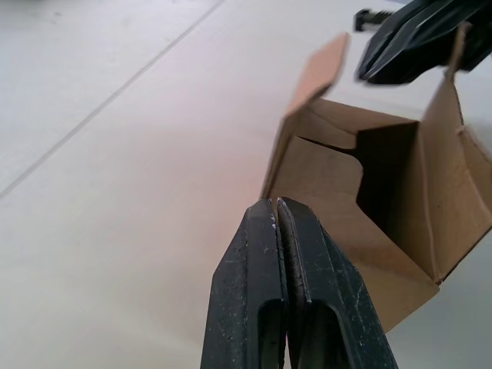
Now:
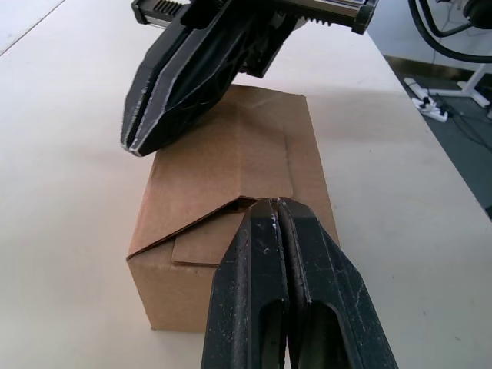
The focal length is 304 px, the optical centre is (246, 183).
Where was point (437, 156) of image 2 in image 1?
out of view
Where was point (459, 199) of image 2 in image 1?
out of view
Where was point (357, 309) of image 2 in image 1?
on the gripper
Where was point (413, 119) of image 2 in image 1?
out of view
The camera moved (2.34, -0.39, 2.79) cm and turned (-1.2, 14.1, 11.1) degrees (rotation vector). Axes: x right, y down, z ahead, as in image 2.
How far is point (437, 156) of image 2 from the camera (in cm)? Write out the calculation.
Same point in image 1: out of view, so can't triangulate
Estimated depth ≈ 25.4 cm
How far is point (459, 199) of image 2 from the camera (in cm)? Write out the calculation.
Same point in image 1: out of view, so can't triangulate
Estimated depth ≈ 22.0 cm
